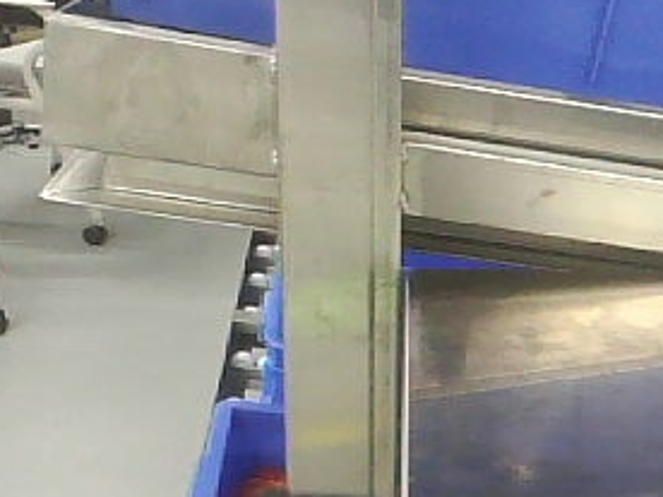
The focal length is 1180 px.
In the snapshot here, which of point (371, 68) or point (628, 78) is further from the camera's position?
point (628, 78)

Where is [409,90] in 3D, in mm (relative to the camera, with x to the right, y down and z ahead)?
(42, -86, 646)

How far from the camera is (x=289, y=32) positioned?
1.936ft

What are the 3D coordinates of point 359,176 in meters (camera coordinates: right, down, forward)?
(0.014, -0.037, 0.613)

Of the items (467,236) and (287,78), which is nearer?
(287,78)

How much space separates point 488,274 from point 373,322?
7.2 centimetres

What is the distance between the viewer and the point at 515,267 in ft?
2.179

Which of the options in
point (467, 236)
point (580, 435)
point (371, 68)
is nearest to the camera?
point (580, 435)

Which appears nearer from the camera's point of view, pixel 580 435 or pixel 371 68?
pixel 580 435

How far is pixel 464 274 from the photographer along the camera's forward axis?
25.84 inches

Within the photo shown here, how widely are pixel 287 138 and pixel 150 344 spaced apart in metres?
1.990

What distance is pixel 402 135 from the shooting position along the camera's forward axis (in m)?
0.613

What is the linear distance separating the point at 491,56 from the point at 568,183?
0.517 feet

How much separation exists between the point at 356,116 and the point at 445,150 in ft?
0.173

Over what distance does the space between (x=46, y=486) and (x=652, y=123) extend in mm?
1529

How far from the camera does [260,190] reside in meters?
0.659

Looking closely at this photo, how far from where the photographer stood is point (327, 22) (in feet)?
1.927

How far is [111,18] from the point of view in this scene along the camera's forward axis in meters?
0.752

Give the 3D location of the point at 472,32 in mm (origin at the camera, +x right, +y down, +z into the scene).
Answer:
(89, -137, 754)

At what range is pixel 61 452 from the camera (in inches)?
82.16

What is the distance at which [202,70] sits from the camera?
2.106ft

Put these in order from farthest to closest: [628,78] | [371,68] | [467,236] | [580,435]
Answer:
[628,78] > [467,236] > [371,68] > [580,435]

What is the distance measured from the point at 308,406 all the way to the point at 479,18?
0.273 metres
